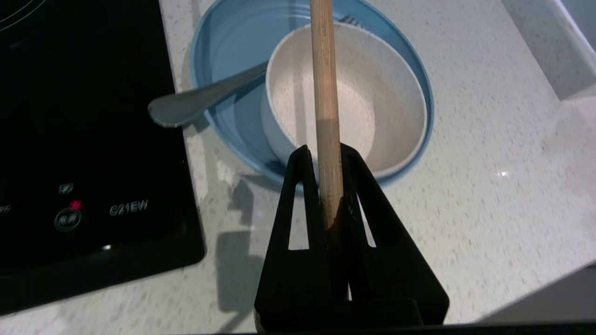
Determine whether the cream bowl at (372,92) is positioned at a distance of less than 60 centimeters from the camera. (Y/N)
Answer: Y
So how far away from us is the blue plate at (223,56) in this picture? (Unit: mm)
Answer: 245
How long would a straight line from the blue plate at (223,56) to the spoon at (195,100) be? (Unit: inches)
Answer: 2.5
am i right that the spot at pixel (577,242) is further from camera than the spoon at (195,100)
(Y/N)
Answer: Y
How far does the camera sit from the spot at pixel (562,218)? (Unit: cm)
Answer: 29.4
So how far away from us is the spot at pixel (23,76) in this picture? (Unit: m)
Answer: 0.203
